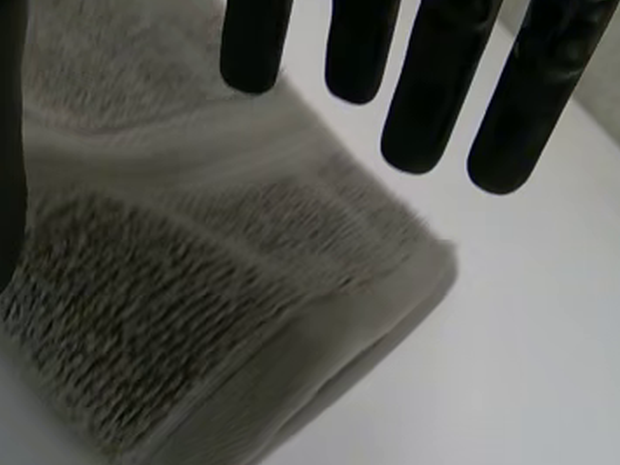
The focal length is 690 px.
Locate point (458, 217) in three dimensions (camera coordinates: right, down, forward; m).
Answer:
(0.073, -0.007, 0.352)

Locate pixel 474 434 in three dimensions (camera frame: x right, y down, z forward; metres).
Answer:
(0.061, 0.076, 0.260)

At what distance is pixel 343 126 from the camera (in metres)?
0.35

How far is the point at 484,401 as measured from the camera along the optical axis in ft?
0.90

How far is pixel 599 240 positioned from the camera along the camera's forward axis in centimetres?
46.1

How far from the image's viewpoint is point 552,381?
12.20 inches

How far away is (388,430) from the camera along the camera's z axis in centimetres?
23.6

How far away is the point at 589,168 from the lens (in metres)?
0.55

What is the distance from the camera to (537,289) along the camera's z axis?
0.35 m

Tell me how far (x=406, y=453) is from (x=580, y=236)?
0.851 ft

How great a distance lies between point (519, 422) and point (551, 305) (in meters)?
0.09

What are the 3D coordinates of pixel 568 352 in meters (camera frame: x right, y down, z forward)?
(0.122, 0.057, 0.334)

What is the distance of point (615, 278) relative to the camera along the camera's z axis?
17.00 inches

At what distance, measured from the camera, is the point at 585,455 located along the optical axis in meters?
0.30

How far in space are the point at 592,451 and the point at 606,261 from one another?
0.17 meters
